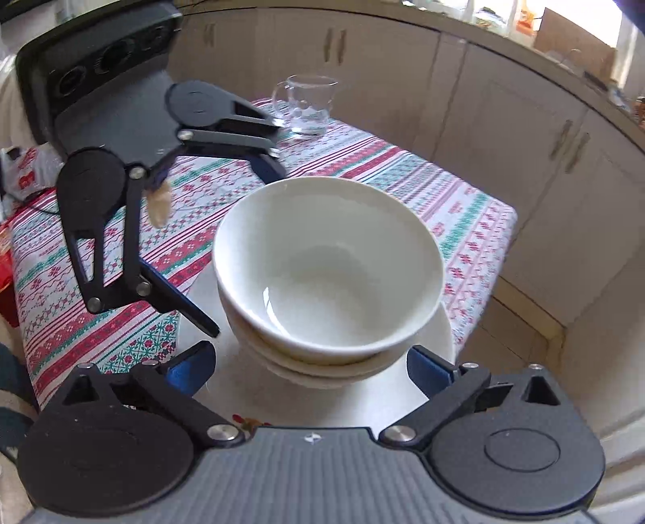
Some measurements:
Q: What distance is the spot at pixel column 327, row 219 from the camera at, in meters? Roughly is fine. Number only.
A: 0.15
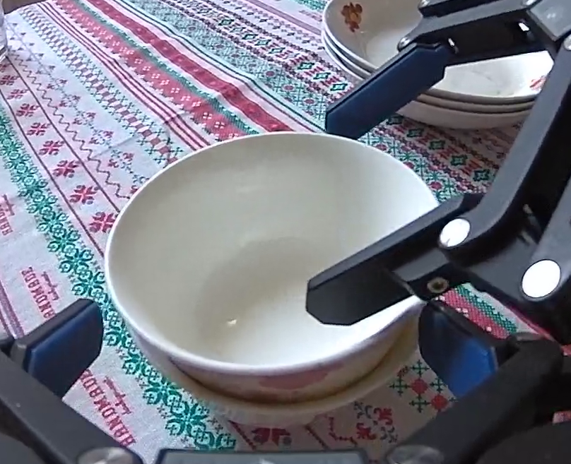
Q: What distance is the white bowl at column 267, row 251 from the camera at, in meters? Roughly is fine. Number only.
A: 0.21
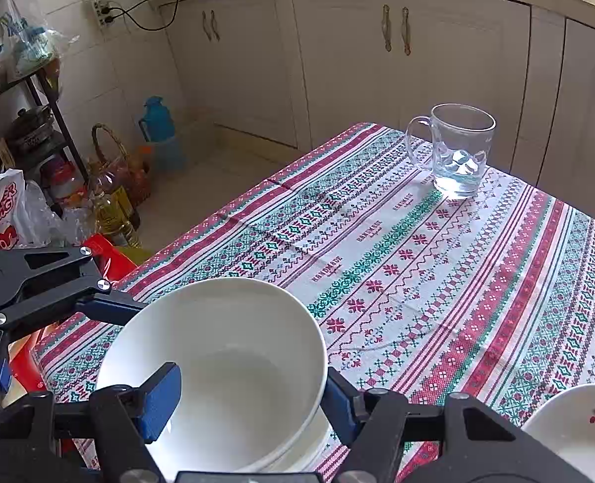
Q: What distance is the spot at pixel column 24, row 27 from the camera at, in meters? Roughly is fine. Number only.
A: 0.79
